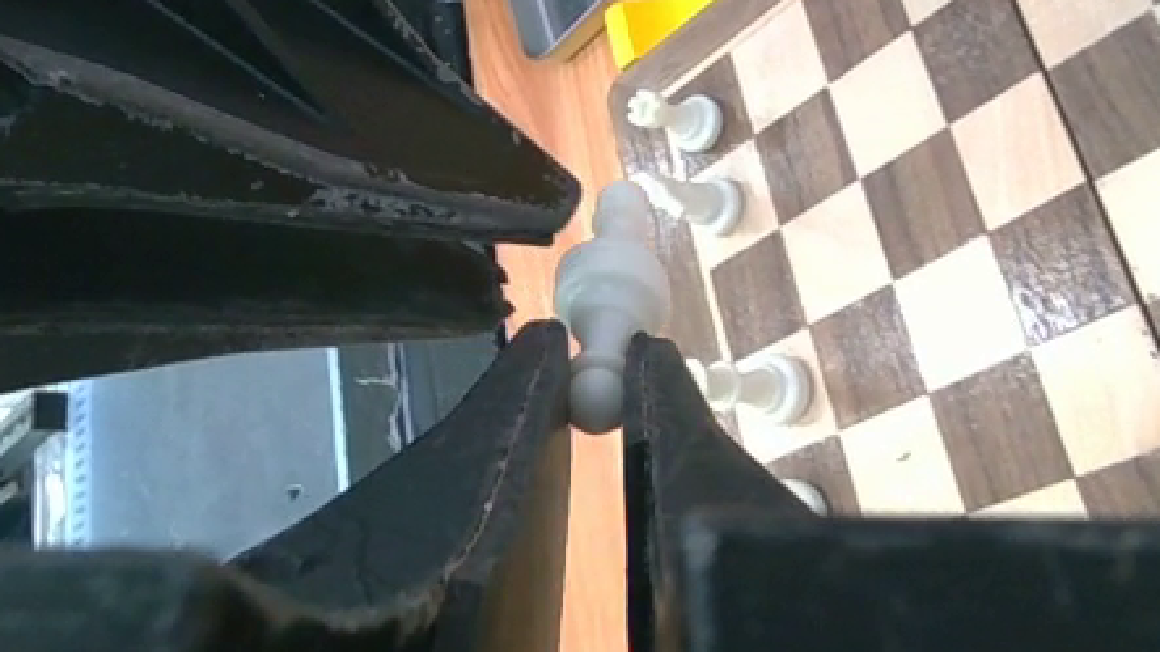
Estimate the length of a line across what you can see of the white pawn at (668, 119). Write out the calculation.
Physical size ≈ 3.0 cm
Edge pixels: (626, 115), (722, 126)
Apparent size = √((722 − 626)² + (126 − 115)²) = 97 px
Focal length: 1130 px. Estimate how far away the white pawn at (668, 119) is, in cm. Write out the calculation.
Distance = focal length × physical size ÷ apparent size = 1130 × 3.0 ÷ 97 = 34.9 cm
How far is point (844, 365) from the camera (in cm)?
30.3
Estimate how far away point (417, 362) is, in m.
0.50
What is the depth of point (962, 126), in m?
0.29
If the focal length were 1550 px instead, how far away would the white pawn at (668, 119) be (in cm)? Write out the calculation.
Distance = focal length × physical size ÷ apparent size = 1550 × 3.0 ÷ 97 = 47.9 cm
